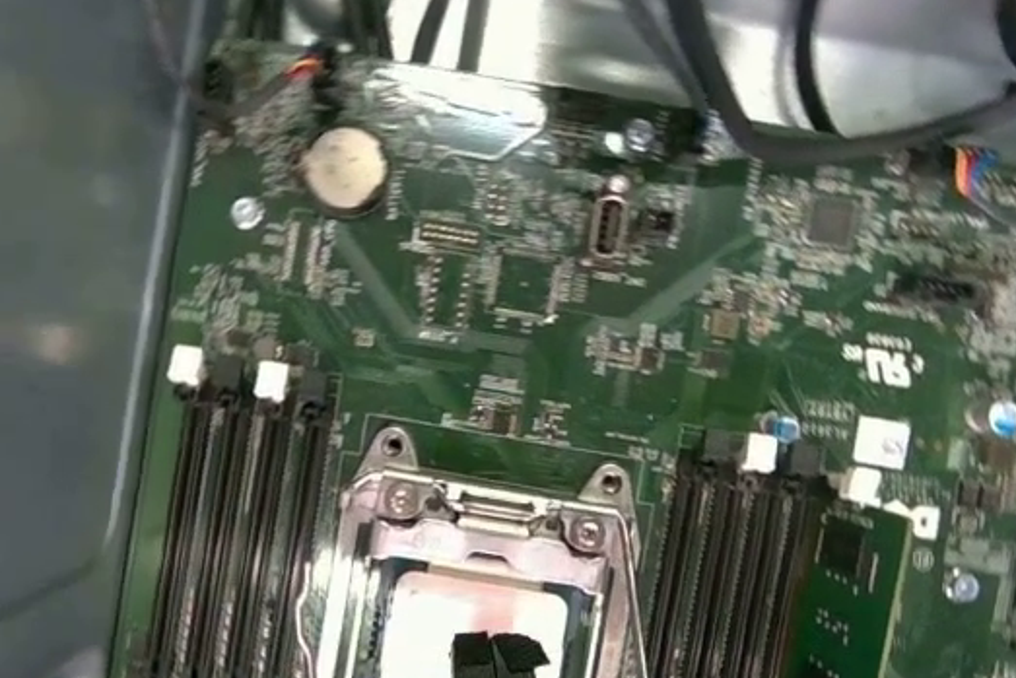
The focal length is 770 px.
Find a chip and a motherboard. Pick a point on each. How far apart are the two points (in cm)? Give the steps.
Chip: at (832, 218), depth ~ 19.4 cm
Motherboard: at (595, 383), depth ~ 19.5 cm
Gap across the image ~ 7.3 cm
Depth gap = 19.5 - 19.4 = 0.1 cm
Straight-line distance = sqrt(gap across the image**2 + depth gap**2) = sqrt(7.3**2 + 0.1**2) = 7.3 cm
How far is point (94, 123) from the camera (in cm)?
15.1
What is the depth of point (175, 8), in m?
0.178
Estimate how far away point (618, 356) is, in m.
0.195
